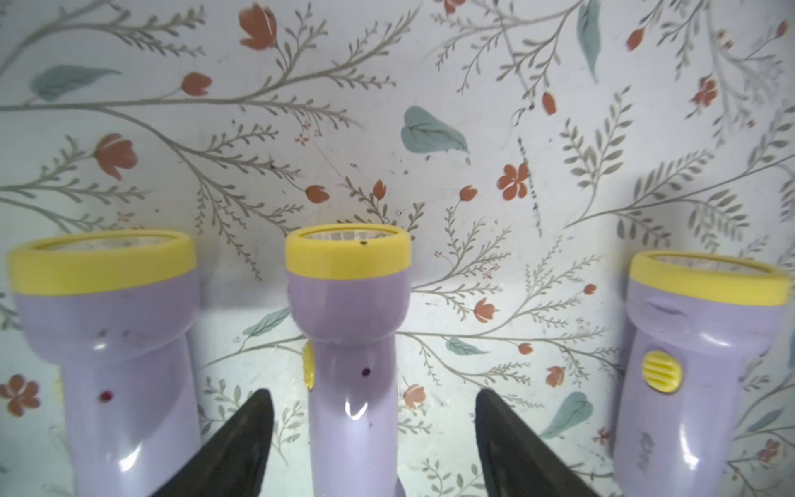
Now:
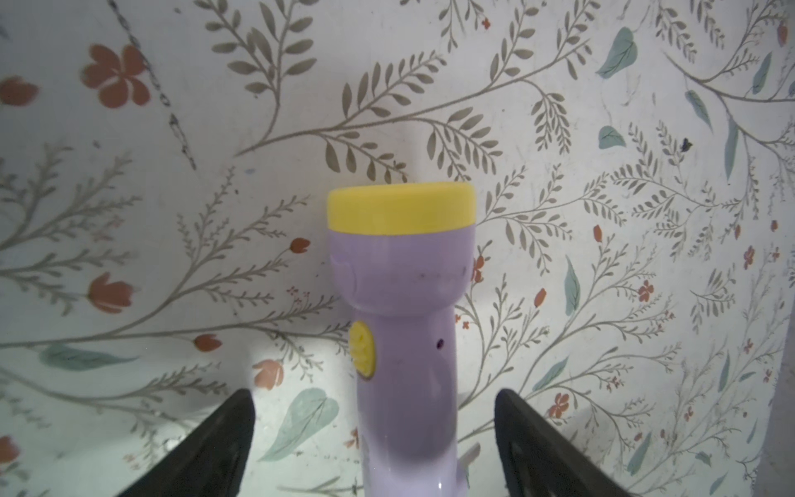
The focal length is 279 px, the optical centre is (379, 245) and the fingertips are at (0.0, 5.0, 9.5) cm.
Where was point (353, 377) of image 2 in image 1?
[606, 389]
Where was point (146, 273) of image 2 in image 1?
[503, 300]
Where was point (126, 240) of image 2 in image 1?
[498, 279]
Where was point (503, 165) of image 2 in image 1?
[749, 235]
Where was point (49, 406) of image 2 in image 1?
[442, 374]
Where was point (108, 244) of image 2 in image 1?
[489, 280]
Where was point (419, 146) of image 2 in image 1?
[682, 220]
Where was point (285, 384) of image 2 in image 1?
[563, 385]
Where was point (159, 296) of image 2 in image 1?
[506, 315]
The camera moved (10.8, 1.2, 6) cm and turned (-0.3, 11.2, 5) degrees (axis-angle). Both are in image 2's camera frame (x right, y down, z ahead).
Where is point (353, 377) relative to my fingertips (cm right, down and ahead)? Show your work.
Same point in image 1: (606, 389)
Lens distortion: small
With the camera's turn undone = (606, 389) rotated by (0.3, -11.2, -5) degrees = (536, 354)
Parallax in x = 536 − 353 = 183 px
Pixels from centre = 536 − 379 = 157 px
Depth = (focal length × move right − pixels from centre × move ahead) / parallax = (279 × 10.8 − 157 × 6) / 183 = (3013.2 − 942) / 183 = 2071.2 / 183 = 11.3 cm
Right of the camera ≈ -1.0 cm
Down from the camera ≈ 5.0 cm
From the fingertips = (right, down, depth) − fingertips = (-1.0, 5.0, 11.3) − (0.0, 5.0, 9.5) = (-1.0, 0.0, 1.8) cm
Between the fingers? no
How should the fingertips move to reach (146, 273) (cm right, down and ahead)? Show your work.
Same point in image 1: (503, 300)
Lens distortion: small
With the camera's turn undone = (503, 300) rotated by (0.3, -11.2, -5) degrees = (446, 287)
Parallax in x = 446 − 146 = 300 px
Pixels from centre = 446 − 379 = 67 px
Depth = (focal length × move right − pixels from centre × move ahead) / parallax = (279 × 10.8 − 67 × 6) / 300 = (3013.2 − 402) / 300 = 2611.2 / 300 = 8.7 cm
Right of the camera = (x − centre x) × depth / focal length = (146 − 379) × 8.7 / 279 = -7.3 cm
Down from the camera = (y − centre y) × depth / focal length = (273 − 245) × 8.7 / 279 = 0.9 cm
From the fingertips = (right, down, depth) − fingertips = (-7.3, 0.9, 8.7) − (0.0, 5.0, 9.5) = (-7.3, -4.1, -0.8) cm
Between the fingers? no
